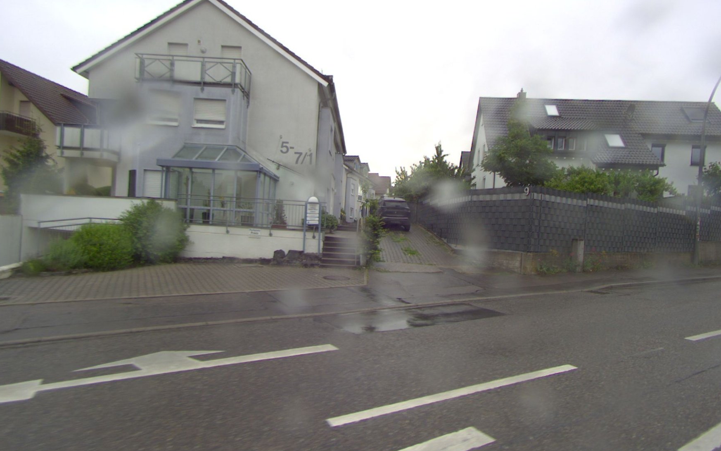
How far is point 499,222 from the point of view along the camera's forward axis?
1401 centimetres

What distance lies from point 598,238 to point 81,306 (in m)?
15.9

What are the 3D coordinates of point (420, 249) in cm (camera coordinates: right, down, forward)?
(234, 89, 1603)

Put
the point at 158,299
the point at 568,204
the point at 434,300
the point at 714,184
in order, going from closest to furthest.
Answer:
the point at 158,299
the point at 434,300
the point at 568,204
the point at 714,184

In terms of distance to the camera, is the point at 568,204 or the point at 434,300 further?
the point at 568,204

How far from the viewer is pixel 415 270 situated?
40.6 feet

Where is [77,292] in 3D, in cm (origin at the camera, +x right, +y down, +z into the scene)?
(-540, 123, 761)

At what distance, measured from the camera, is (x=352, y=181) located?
48.4m

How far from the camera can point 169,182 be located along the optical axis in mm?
16274

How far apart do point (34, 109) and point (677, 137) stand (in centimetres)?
4352

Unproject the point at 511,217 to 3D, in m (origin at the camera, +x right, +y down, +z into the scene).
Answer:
(4.99, -0.26, 13.59)

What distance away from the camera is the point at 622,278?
1284 centimetres

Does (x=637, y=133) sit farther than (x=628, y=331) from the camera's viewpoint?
Yes

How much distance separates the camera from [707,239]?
2002 centimetres

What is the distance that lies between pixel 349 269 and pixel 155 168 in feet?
31.8

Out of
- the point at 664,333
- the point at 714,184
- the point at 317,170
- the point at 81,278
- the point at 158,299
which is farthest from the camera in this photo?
the point at 714,184

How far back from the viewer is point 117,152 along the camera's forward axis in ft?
57.7

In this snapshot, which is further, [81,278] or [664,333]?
[81,278]

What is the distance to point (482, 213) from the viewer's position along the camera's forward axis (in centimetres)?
1465

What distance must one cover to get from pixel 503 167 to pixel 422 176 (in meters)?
10.3

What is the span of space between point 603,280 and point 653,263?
695 cm

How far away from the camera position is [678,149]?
29.1 m

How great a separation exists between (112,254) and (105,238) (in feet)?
1.63
